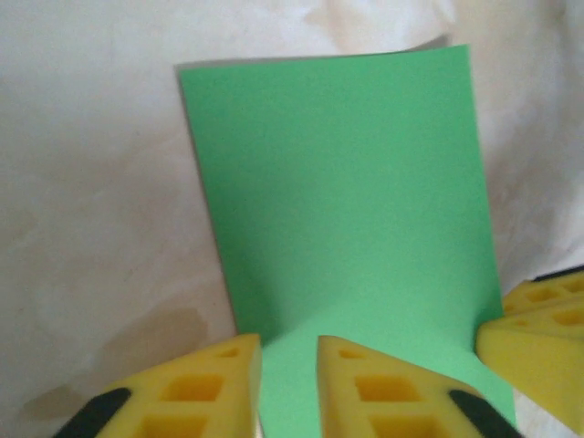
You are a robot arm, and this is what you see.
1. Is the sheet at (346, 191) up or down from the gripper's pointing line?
Up
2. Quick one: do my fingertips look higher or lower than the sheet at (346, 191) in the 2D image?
Lower
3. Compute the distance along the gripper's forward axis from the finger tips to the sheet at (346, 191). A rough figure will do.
3 cm
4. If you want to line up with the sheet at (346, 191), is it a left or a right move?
Right
